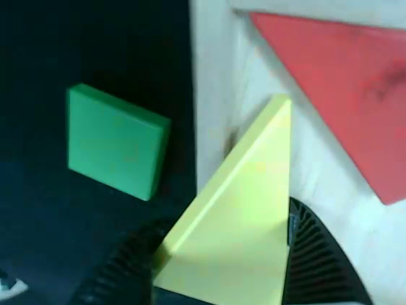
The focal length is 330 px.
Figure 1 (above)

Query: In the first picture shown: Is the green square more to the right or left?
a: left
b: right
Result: a
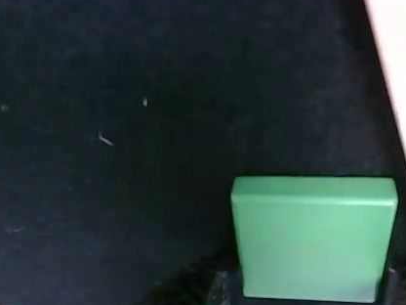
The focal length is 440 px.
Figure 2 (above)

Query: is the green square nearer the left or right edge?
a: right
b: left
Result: a
